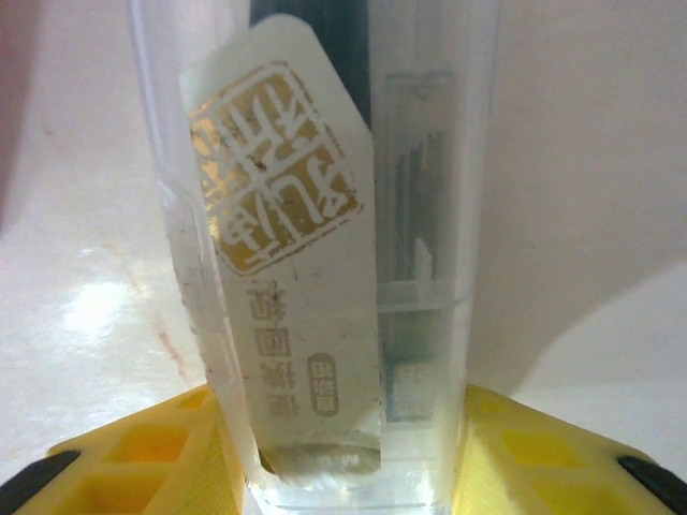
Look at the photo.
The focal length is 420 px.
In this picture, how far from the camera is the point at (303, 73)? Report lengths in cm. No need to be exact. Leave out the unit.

6

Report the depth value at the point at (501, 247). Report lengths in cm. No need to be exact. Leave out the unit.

8

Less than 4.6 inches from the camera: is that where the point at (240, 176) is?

Yes

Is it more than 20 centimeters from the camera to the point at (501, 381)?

No

